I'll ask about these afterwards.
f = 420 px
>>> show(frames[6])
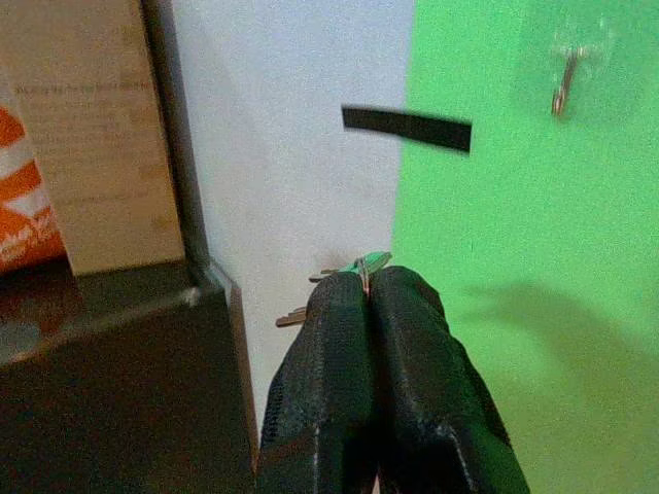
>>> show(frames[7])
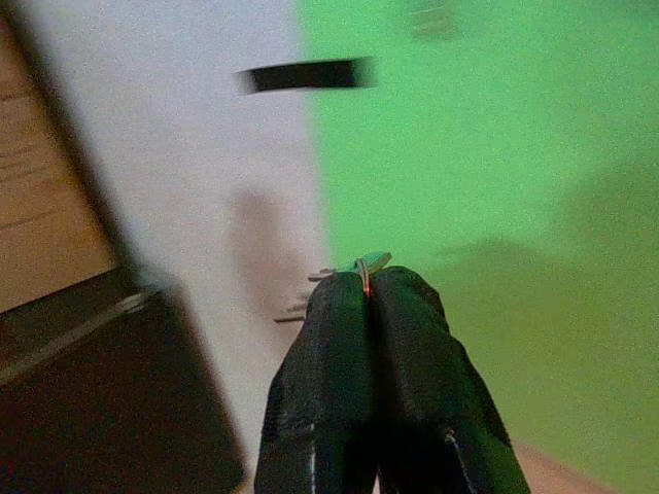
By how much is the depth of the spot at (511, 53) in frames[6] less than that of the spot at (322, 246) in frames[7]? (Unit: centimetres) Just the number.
14.0
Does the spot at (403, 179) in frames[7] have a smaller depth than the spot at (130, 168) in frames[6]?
yes
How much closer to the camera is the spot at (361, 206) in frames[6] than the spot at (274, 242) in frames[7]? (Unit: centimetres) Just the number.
5.7
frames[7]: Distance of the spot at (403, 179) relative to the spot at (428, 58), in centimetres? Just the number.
6.9
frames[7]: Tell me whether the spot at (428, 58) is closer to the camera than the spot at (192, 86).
yes
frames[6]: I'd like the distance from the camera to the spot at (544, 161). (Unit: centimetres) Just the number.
19.4
